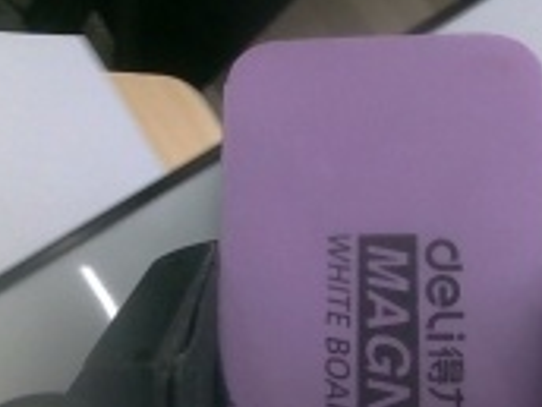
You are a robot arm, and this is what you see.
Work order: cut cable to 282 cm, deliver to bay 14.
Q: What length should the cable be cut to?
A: 282 cm
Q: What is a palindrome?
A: A palindrome is a word or phrase that reads the same forwards and backwards.
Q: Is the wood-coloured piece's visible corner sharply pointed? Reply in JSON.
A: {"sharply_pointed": false, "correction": "the visible corner is rounded"}
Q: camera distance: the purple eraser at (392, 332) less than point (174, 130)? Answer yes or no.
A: Yes
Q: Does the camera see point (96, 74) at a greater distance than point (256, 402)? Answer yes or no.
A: Yes
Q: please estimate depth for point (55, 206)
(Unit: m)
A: 0.314
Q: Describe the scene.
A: A light purple block with rounded corners and dark printed text fills much of the right side of the view. Behind it are a dark gripper part, a grey surface with a bright streak of reflected light, and a dark edge running diagonally. At the upper left are a white sheet-like area and a rounded, wood-coloured piece.
